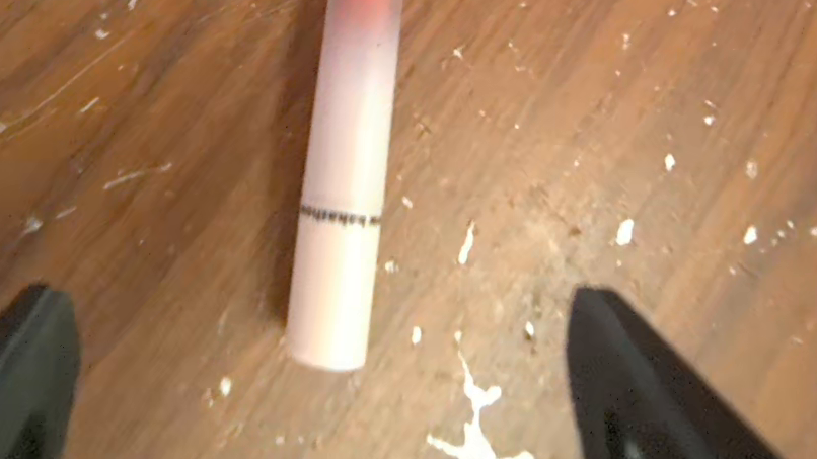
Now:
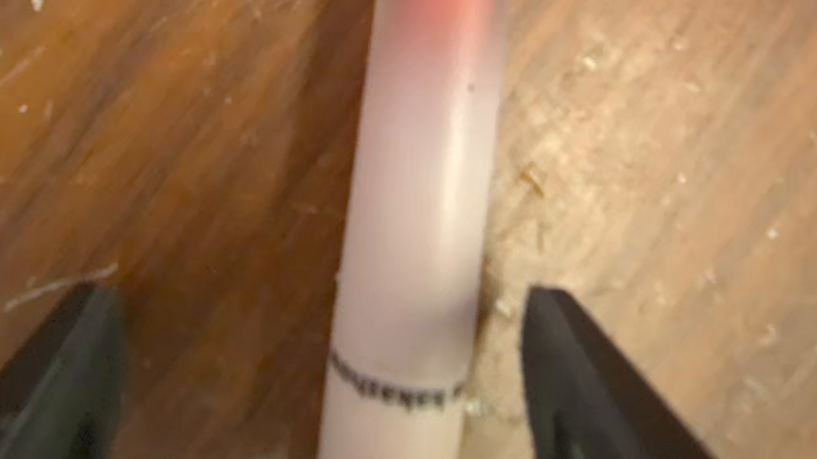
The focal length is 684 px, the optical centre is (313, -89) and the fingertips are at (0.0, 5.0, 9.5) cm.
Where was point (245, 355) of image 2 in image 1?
[248, 225]
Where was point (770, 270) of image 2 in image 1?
[576, 187]
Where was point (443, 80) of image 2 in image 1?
[363, 43]
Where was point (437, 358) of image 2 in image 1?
[360, 197]
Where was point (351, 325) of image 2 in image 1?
[311, 184]
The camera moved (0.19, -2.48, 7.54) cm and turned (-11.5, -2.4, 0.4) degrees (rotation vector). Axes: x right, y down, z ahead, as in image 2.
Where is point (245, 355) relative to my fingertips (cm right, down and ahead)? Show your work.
In image 1: (248, 225)
Lens distortion: small
Corrected for the turn = (248, 225) rotated by (11.5, 2.4, -0.4) degrees = (282, 71)
Shift in y = 71 - 355 = -284 px
Pixels from centre = 71 - (-89) = 160 px
Depth = (focal length * move down - pixels from centre * move ahead) / shift = (684 * (-2.48) - 160 * 7.54) / (-284) = (-1696.32 - 1206.4) / (-284) = -2902.72 / (-284) = 10.2 cm
Right of the camera: about -1.0 cm
Down from the camera: about 6.2 cm
Offset = (right, down, depth) - fingertips = (-1.0, 6.2, 10.2) - (0.0, 5.0, 9.5) = (-1.0, 1.2, 0.7) cm
Between the fingers? maybe
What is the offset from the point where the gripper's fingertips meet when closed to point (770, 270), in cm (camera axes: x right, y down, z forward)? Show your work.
In image 1: (576, 187)
Lens distortion: small
Corrected for the turn = (576, 187) rotated by (11.5, 2.4, -0.4) degrees = (595, 39)
Shift in y = 39 - 270 = -231 px
Pixels from centre = 39 - (-89) = 128 px
Depth = (focal length * move down - pixels from centre * move ahead) / shift = (684 * (-2.48) - 128 * 7.54) / (-231) = (-1696.32 - 965.12) / (-231) = -2661.44 / (-231) = 11.5 cm
Right of the camera: about 7.7 cm
Down from the camera: about 5.6 cm
Offset = (right, down, depth) - fingertips = (7.7, 5.6, 11.5) - (0.0, 5.0, 9.5) = (7.7, 0.6, 2.0) cm
Between the fingers? no
